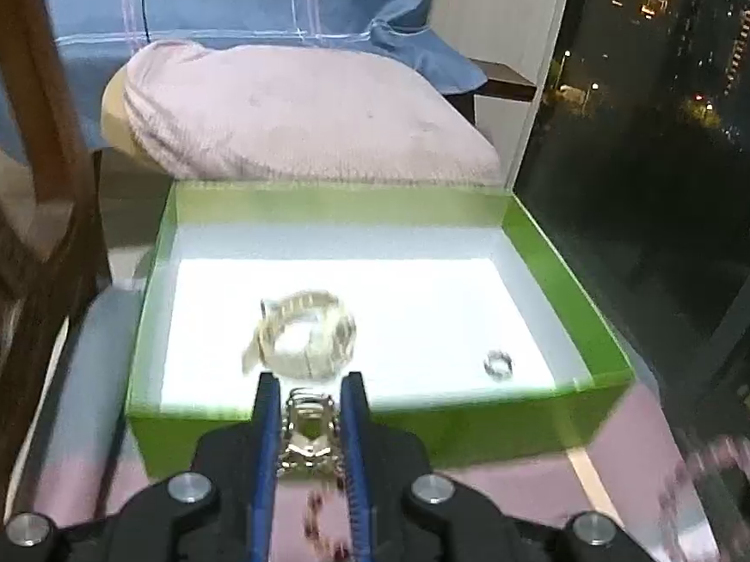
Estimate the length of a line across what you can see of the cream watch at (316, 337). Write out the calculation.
Actual size ≈ 6.5 cm
Edges: (256, 326), (354, 344)
Apparent size = √((354 - 256)² + (344 - 326)²) = 100 px
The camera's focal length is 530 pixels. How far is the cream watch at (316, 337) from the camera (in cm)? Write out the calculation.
Depth = focal length × actual size / apparent size = 530 × 6.5 / 100 = 34.5 cm
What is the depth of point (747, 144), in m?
0.64
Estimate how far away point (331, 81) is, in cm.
59.1
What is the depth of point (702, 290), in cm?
74.6
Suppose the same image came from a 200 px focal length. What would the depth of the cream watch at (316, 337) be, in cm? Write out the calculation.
Depth = focal length × actual size / apparent size = 200 × 6.5 / 100 = 13.0 cm
